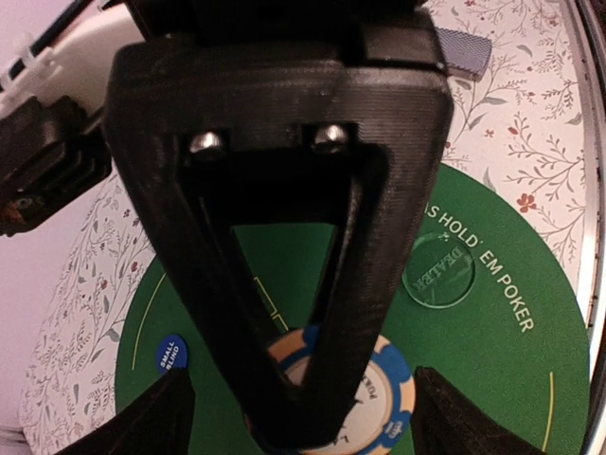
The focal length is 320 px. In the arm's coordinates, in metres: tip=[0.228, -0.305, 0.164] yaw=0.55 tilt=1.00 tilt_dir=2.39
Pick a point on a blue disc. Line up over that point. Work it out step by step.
Blue disc: pixel (171, 355)
Spot straight below the gripper: (301, 386)
Gap right in the image: about -0.212 m
Gap up in the image: about 0.023 m
Image right, in the arm's axes = (cos(yaw), sin(yaw)) = (cos(0.55), sin(0.55)) = (0.853, 0.523)
Image up, in the arm's axes = (-sin(yaw), cos(yaw)) = (-0.523, 0.853)
Move = gap right * image right + gap up * image up = -0.212 * (0.853, 0.523) + 0.023 * (-0.523, 0.853) = (-0.193, -0.091) m
Target = tip + move = (0.228, -0.305) + (-0.193, -0.091) = (0.035, -0.396) m
Length of the move = sqrt((-0.193)^2 + (-0.091)^2) = 0.213 m
Lined up before moving (within 0.02 m)? 0.213 >= 0.02, so no
